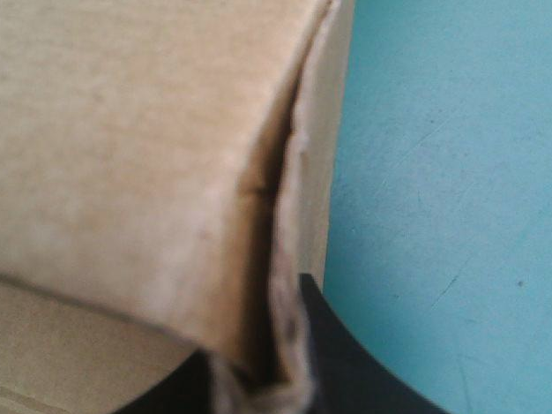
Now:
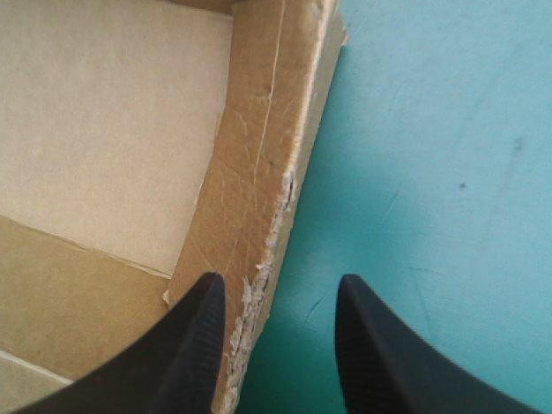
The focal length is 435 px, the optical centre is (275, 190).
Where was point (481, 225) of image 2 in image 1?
[534, 325]
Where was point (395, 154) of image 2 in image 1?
[458, 241]
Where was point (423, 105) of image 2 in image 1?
[490, 202]
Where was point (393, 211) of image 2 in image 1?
[449, 294]
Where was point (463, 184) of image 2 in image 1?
[521, 283]
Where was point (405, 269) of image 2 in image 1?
[453, 354]
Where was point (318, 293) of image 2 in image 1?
hidden
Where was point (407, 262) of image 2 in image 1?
[457, 348]
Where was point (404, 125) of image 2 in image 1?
[470, 216]
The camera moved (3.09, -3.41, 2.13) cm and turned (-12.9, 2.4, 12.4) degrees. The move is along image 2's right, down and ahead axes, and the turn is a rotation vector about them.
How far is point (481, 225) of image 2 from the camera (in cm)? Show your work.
Match in image 1: (534, 325)
Lens distortion: small
With the camera's turn undone = (534, 325) rotated by (12.9, -2.4, -12.4) degrees = (514, 169)
Parallax in y = 169 - 225 = -56 px
Pixels from centre = 169 - 190 = -21 px
Depth = (focal length · move down - pixels from centre · move ahead) / parallax = (435 · (-3.41) - (-21) · 2.13) / (-56) = (-1483.35 - (-44.73)) / (-56) = -1438.62 / (-56) = 25.7 cm
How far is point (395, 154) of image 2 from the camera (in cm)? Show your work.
Match in image 1: (458, 241)
Lens distortion: small
With the camera's turn undone = (458, 241) rotated by (12.9, -2.4, -12.4) degrees = (435, 105)
Parallax in y = 105 - 154 = -49 px
Pixels from centre = 105 - 190 = -85 px
Depth = (focal length · move down - pixels from centre · move ahead) / parallax = (435 · (-3.41) - (-85) · 2.13) / (-49) = (-1483.35 - (-181.05)) / (-49) = -1302.3 / (-49) = 26.6 cm
